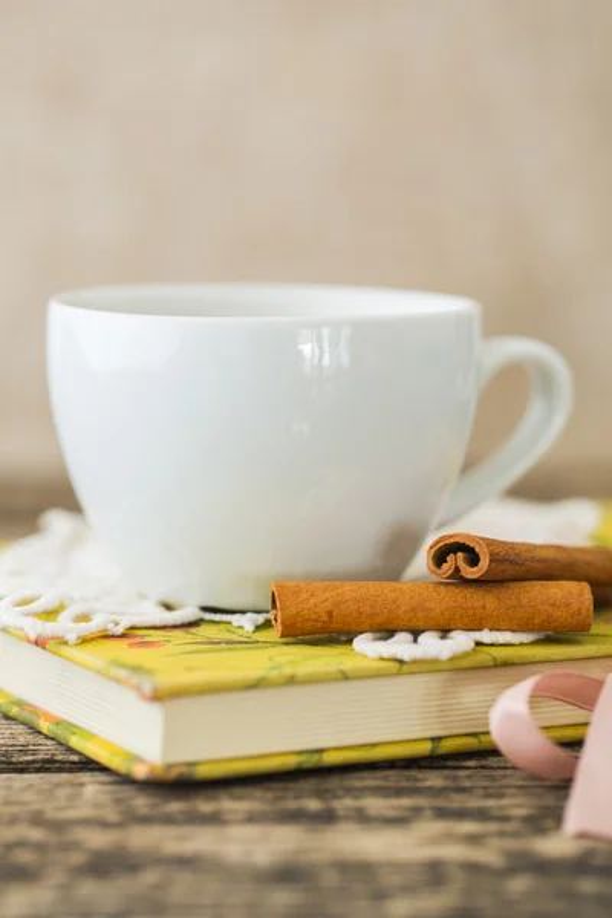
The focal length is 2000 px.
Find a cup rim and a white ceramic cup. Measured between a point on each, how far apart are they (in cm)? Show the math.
Cup rim: at (260, 303), depth ≈ 50.3 cm
White ceramic cup: at (282, 430), depth ≈ 43.1 cm
Difference in the image plane ≈ 3.4 cm
Depth difference = 50.3 - 43.1 = 7.2 cm
Distance = √(difference in the image plane² + depth difference²) = √(3.4² + 7.2²) = 8.0 cm
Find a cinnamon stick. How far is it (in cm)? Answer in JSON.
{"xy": [427, 606], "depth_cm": 41.7}
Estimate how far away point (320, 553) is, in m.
0.442
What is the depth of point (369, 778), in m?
0.395
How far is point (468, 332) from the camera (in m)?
0.450
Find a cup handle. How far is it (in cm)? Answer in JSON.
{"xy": [528, 427], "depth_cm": 49.5}
